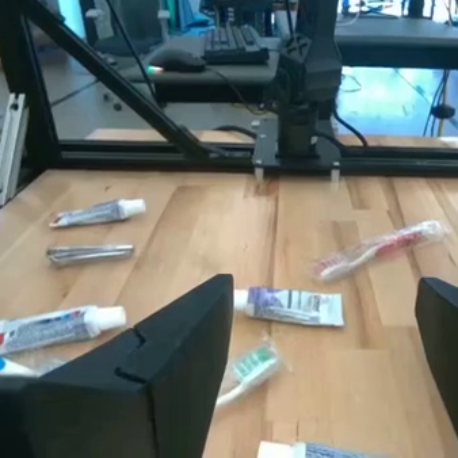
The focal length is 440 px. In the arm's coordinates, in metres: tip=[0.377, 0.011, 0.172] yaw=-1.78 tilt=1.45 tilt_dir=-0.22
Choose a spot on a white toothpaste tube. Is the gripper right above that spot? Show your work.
White toothpaste tube: pixel (75, 324)
Where the gripper would land: below the picture
Offset right in the picture ~ -0.174 m
Offset up in the picture ~ 0.173 m
Picture right, in the arm's axes = (cos(yaw), sin(yaw)) = (cos(-1.78), sin(-1.78)) = (-0.208, -0.978)
Picture up, in the arm's axes = (-sin(yaw), cos(yaw)) = (0.978, -0.208)
Move = offset right * picture right + offset up * picture up = -0.174 * (-0.208, -0.978) + 0.173 * (0.978, -0.208) = (0.205, 0.134) m
New position = tip + move = (0.377, 0.011) + (0.205, 0.134) = (0.582, 0.145) m
Length of the move = sqrt(0.205**2 + 0.134**2) = 0.245 m
Lined up (within 0.02 m)? 0.245 >= 0.02, so no
